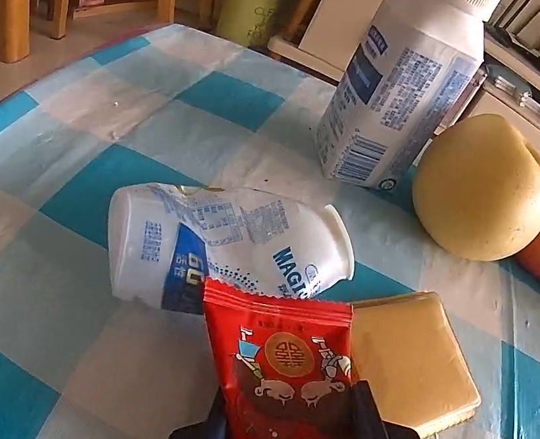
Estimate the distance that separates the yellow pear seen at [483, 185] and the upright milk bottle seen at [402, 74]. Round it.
Approximately 6 centimetres.
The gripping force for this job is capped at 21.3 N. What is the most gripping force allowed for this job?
21.3 N
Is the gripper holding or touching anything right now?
It appears to be holding a shiny red packet between its dark fingers.
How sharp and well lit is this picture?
The scene is lit well enough to see the objects clearly, though the image looks a little soft.
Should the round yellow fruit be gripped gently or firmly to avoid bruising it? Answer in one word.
Gently
